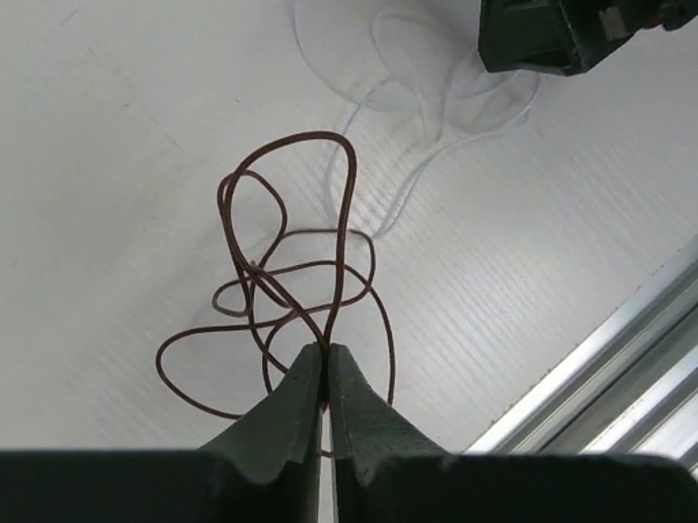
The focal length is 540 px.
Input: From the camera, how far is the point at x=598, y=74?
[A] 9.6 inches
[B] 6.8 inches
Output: A
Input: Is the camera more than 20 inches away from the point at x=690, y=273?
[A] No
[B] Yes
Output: A
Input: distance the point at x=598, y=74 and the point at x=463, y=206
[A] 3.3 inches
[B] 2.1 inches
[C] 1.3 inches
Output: A
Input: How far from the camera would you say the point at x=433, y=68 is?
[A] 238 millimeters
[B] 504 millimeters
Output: A
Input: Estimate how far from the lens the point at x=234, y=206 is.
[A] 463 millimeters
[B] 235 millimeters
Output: B
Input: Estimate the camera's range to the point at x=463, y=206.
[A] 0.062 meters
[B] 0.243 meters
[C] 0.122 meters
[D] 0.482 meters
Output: B
